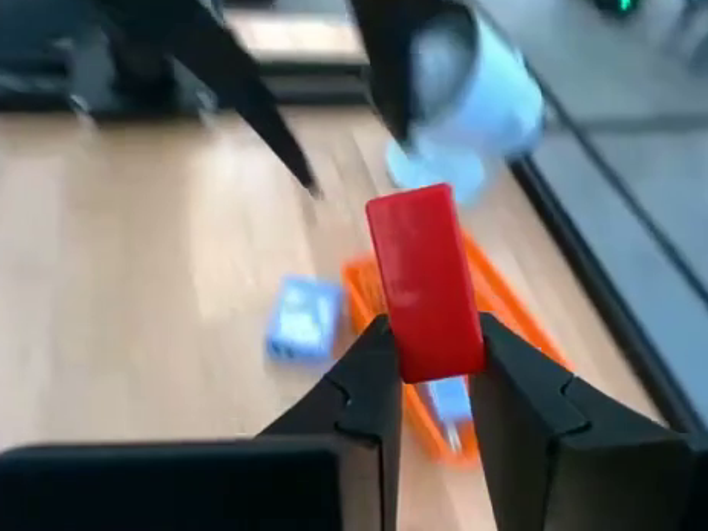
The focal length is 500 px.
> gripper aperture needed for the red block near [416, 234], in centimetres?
1.6 centimetres
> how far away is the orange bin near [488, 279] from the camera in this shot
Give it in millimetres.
385 millimetres
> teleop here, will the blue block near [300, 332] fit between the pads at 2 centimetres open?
no
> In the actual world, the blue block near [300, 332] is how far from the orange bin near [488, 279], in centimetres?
14.8 centimetres
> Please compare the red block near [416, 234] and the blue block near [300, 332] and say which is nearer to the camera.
the red block
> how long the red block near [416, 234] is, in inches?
1.4 inches
